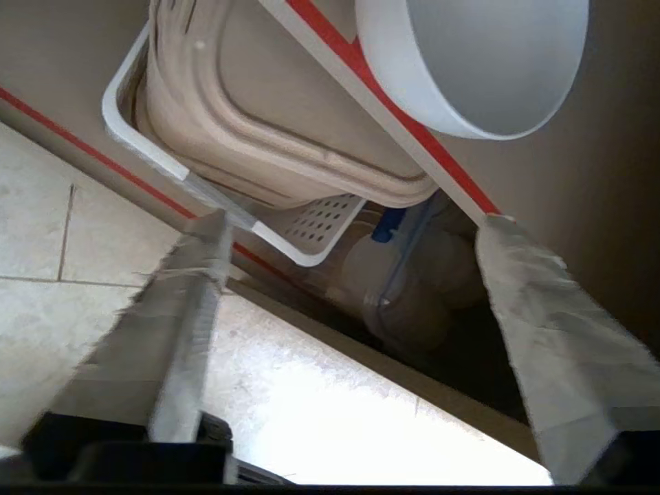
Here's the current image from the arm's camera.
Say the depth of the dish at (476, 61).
Roughly 0.217m from the viewpoint.
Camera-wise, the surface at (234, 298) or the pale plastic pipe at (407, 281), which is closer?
Closer: the pale plastic pipe at (407, 281)
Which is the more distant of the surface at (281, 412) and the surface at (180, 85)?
the surface at (281, 412)
